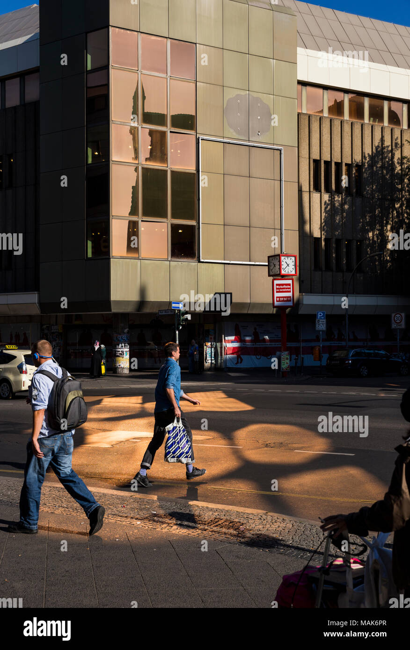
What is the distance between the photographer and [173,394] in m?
8.49

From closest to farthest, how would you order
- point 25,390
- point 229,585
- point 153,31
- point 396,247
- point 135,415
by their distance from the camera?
1. point 229,585
2. point 135,415
3. point 25,390
4. point 153,31
5. point 396,247

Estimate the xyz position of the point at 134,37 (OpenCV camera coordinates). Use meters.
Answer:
(-3.64, -14.75, 33.91)

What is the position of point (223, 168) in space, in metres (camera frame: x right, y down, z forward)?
(0.98, -8.54, 36.06)

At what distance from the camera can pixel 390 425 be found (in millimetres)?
13430

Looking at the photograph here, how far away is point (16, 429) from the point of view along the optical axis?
13680 millimetres

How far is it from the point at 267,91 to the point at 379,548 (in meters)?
37.3

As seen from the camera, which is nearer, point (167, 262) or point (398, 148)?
point (167, 262)

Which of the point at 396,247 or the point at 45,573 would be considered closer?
the point at 45,573

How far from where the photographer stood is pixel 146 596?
434 cm

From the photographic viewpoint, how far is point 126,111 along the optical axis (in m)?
33.7

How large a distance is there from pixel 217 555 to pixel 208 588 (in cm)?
77

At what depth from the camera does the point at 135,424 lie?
1420cm

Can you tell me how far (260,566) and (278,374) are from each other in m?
29.5

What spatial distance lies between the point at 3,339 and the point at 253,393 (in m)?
22.7

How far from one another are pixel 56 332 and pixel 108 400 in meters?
19.7

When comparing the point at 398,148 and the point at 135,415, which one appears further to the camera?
the point at 398,148

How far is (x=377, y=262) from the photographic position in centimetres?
4266

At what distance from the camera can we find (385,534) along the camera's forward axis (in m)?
2.76

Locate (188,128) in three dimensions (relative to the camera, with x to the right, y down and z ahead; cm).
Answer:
(-86, -1045, 3519)

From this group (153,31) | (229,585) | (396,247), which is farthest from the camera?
(396,247)

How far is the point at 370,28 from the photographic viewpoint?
46812 mm

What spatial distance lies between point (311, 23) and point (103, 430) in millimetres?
38739
